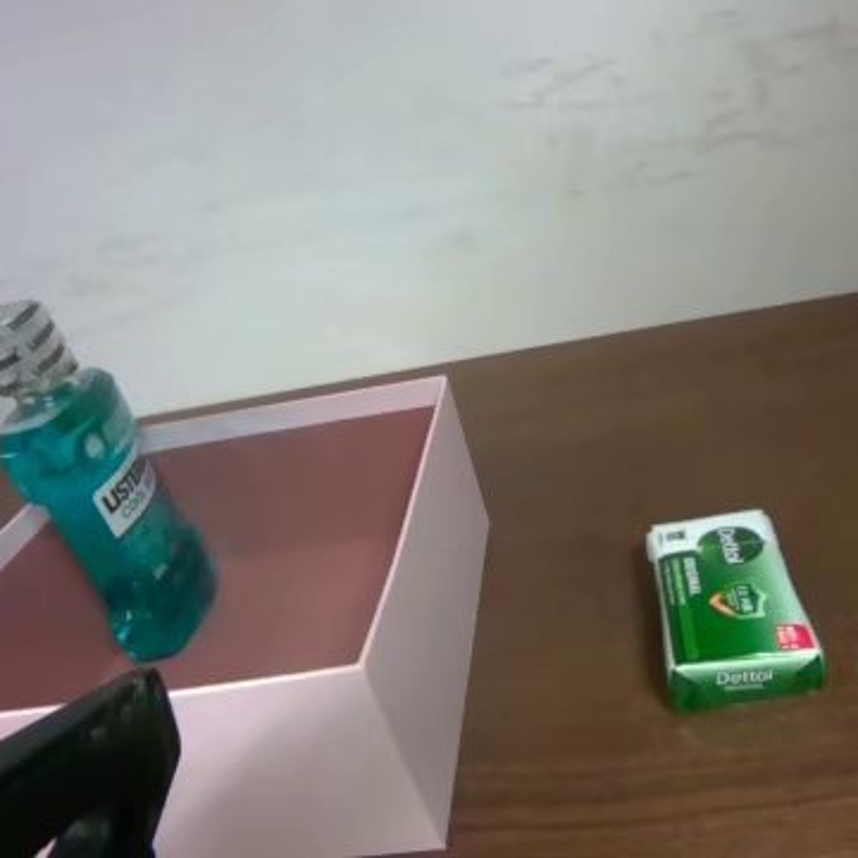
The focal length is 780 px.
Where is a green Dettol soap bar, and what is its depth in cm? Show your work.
Position in the image: (740, 639)
Opposite edges: (662, 620), (797, 598)
Size in the image = √((797 − 662)² + (620 − 598)²) = 137 px
Actual size ≈ 5.3 cm
Distance from the camera = focal length × actual size / size in the image = 780 × 5.3 / 137 = 30.2 cm
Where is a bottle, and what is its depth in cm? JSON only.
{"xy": [72, 456], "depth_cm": 32.8}
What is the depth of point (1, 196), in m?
0.588
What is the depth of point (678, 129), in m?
0.557
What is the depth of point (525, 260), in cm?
60.6
